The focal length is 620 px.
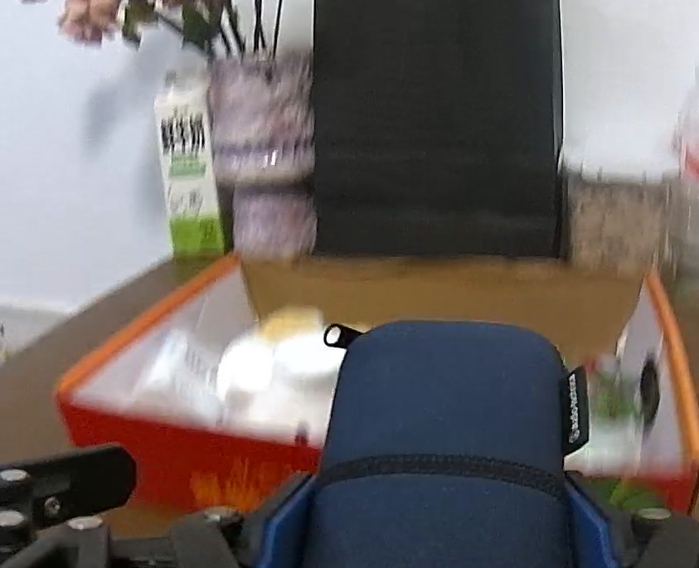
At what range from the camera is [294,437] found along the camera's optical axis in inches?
10.41

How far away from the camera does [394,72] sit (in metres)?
0.60

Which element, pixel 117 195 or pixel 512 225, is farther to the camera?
pixel 117 195

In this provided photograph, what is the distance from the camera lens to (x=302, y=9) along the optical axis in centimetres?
72.0

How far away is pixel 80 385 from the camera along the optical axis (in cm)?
33.4

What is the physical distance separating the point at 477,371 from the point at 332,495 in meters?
0.04

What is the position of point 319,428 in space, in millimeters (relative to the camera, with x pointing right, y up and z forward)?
(-16, -75, 318)

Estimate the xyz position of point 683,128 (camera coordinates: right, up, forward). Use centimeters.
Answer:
(34.0, 17.0, 56.0)

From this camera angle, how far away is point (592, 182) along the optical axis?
0.55 m

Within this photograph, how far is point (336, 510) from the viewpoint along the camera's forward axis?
0.10 metres

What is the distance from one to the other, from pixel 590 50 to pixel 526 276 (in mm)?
332

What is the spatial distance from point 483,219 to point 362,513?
53.0 cm

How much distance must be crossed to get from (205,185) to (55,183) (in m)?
0.42

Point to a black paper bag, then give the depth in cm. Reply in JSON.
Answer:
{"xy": [437, 104], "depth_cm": 59.0}

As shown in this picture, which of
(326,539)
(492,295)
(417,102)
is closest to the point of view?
(326,539)

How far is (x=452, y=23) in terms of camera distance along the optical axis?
1.830ft

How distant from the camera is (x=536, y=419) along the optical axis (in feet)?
0.37

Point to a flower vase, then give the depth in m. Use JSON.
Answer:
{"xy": [264, 153], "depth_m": 0.673}

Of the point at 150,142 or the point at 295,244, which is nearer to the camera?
the point at 295,244
